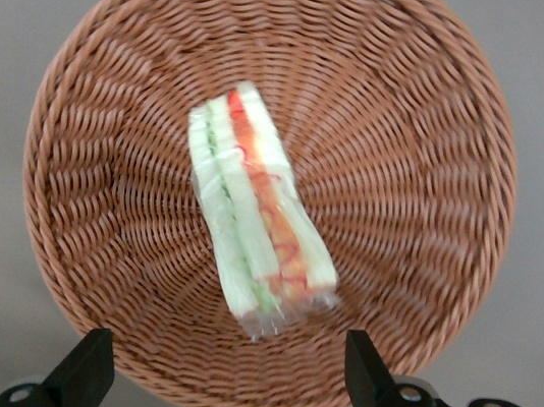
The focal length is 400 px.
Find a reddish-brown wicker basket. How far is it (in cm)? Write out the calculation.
Location: (87, 114)
Opposite edges: (23, 190), (515, 190)
Apparent size = 515 - 23 = 492 px
Physical size ≈ 29.3 cm
Depth = focal length × physical size / apparent size = 400 × 29.3 / 492 = 23.8 cm
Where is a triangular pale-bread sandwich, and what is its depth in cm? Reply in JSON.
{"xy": [258, 215], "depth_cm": 17.9}
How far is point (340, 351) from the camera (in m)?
0.282
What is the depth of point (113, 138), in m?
0.273
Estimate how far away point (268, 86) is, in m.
0.265
